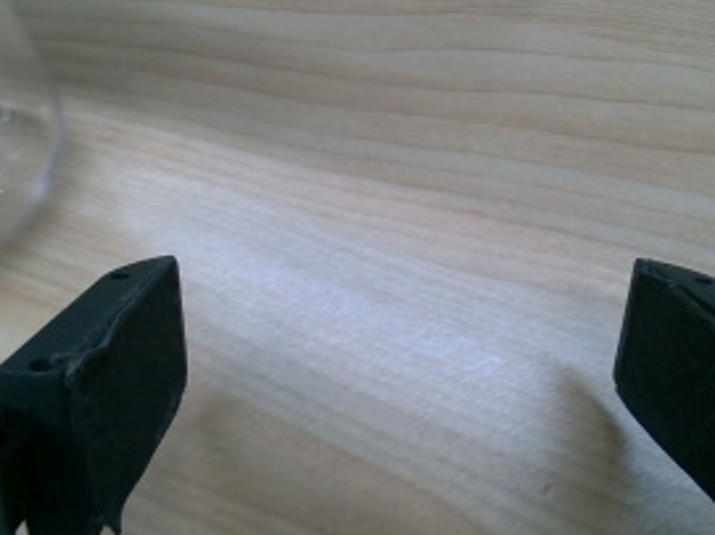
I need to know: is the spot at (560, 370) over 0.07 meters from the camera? yes
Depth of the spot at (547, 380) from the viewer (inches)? Around 4.3 inches.
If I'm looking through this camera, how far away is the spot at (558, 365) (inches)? Roughly 4.4 inches.
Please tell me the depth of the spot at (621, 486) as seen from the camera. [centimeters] Approximately 9.9 centimeters.
